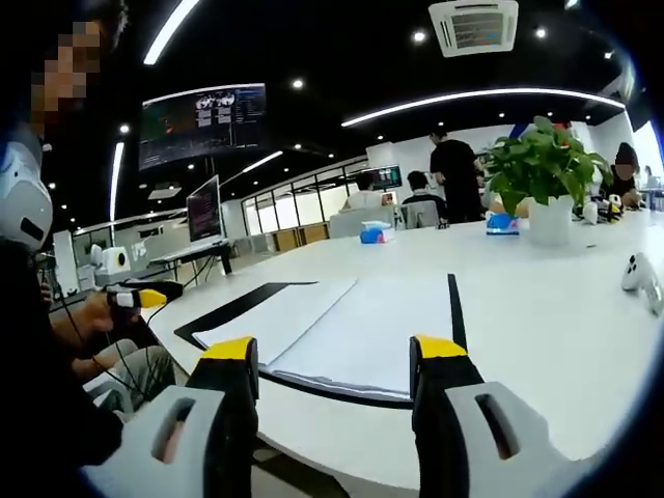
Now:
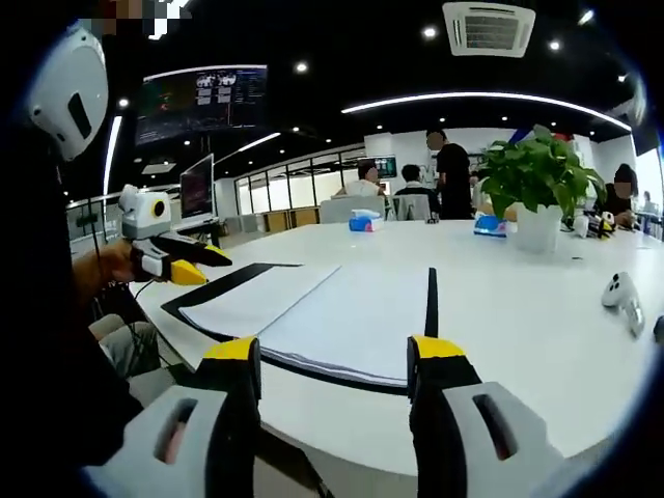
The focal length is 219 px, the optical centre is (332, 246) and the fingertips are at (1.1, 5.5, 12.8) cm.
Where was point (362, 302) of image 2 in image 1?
[383, 315]
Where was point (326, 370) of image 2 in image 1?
[355, 392]
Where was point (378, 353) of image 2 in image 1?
[398, 368]
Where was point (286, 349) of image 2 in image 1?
[312, 373]
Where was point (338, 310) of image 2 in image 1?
[360, 326]
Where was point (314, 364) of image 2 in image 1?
[342, 386]
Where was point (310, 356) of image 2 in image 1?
[336, 378]
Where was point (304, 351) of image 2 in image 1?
[330, 373]
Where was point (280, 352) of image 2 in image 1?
[305, 376]
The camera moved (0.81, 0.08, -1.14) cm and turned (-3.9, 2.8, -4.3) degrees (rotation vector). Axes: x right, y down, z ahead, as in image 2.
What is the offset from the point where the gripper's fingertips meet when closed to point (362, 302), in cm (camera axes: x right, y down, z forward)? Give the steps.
Same point in image 1: (383, 315)
Lens distortion: small
With the camera's turn undone = (383, 315) rotated by (3.9, -2.8, 4.3) degrees = (366, 301)
Disparity in x = 366 − 362 = 4 px, too small to triangulate
Depth ≈ 30.5 cm
Right of the camera ≈ 4.3 cm
Down from the camera ≈ 8.0 cm
From the fingertips = (right, down, depth) − fingertips = (4.3, 8.0, 30.5) − (1.1, 5.5, 12.8) = (3.2, 2.5, 17.7) cm
Is that point where the fingertips would close? no
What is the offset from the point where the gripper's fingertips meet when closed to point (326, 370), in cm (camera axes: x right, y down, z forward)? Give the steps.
Same point in image 1: (355, 392)
Lens distortion: too large to triangulate
Depth ≈ 17.5 cm
Right of the camera ≈ -0.6 cm
Down from the camera ≈ 11.3 cm
From the fingertips = (right, down, depth) − fingertips = (-0.6, 11.3, 17.5) − (1.1, 5.5, 12.8) = (-1.7, 5.8, 4.7) cm
Is that point where the fingertips would close? no
